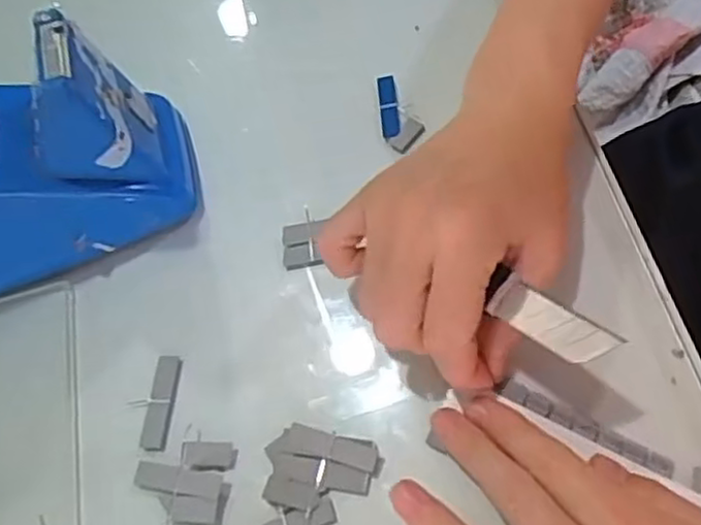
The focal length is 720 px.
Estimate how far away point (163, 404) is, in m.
0.311
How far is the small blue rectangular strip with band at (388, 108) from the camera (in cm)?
38.2
